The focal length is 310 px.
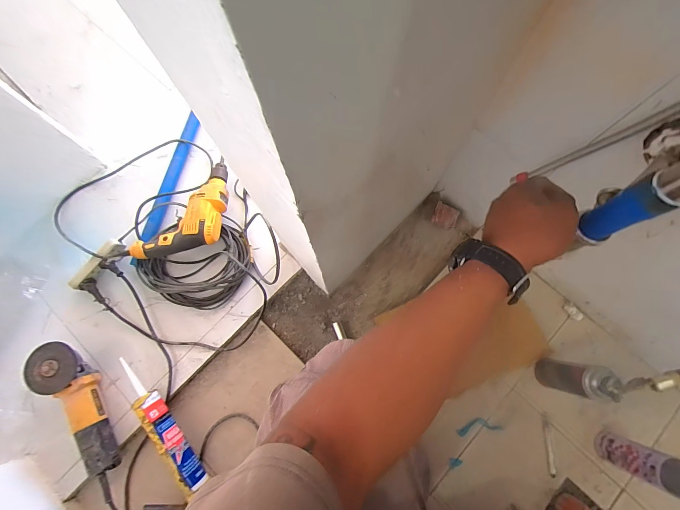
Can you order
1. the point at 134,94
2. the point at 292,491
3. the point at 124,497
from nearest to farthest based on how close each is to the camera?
the point at 292,491 < the point at 124,497 < the point at 134,94

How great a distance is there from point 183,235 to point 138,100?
0.803 m

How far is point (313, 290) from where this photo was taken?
816mm

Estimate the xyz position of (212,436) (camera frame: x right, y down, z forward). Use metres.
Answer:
(-0.290, 0.412, 0.710)

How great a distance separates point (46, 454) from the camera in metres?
0.711

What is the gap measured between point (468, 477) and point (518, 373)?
0.854 feet

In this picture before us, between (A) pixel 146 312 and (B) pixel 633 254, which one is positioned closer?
(B) pixel 633 254

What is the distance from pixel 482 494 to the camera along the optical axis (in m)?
0.689

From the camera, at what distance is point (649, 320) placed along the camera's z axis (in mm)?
643

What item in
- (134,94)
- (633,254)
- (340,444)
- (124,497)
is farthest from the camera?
(134,94)

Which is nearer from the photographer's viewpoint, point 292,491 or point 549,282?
point 292,491

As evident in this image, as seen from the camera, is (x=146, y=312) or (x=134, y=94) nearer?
(x=146, y=312)

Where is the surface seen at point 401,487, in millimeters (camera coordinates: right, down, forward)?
(69, 260, 348)

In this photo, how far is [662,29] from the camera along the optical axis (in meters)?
0.380

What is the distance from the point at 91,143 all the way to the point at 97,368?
1.999ft

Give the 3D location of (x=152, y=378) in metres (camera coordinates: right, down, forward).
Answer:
(-0.449, 0.296, 0.746)

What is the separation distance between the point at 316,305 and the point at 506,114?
23.07 inches

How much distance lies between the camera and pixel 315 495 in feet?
0.666

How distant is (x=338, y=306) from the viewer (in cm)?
81.4

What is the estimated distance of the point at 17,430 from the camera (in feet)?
2.288

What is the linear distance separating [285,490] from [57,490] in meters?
0.817

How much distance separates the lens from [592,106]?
470mm

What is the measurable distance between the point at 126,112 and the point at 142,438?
102.8 centimetres
